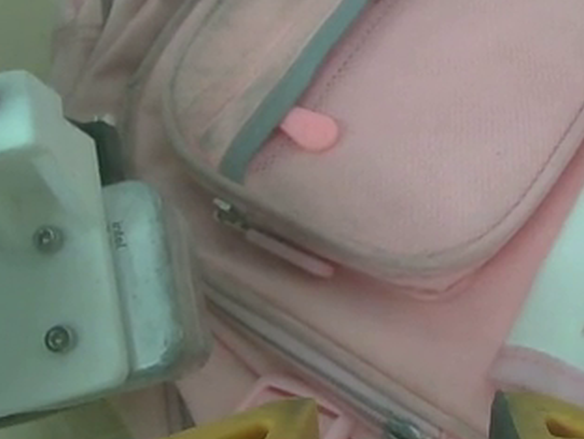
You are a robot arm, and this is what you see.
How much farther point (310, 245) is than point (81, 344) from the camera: 9.5cm.
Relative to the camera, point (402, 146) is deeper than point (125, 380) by 10.5cm.
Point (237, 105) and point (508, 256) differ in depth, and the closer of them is point (508, 256).
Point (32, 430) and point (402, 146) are 16.5cm apart.
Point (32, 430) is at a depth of 28.0cm.
